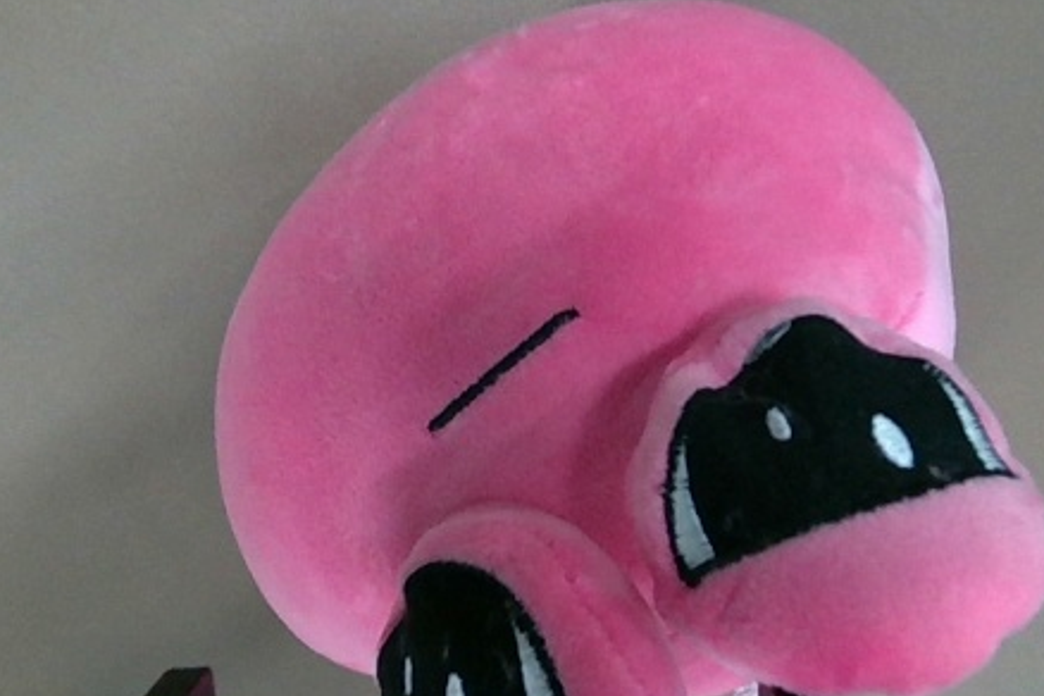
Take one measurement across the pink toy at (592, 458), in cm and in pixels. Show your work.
Actual size ≈ 15.6 cm
Edge pixels: (280, 612), (948, 284)
Size in the image = sqrt((948 - 280)^2 + (612 - 284)^2) = 744 px
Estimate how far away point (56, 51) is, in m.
0.255
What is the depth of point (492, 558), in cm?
14.4
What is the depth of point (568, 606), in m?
0.134
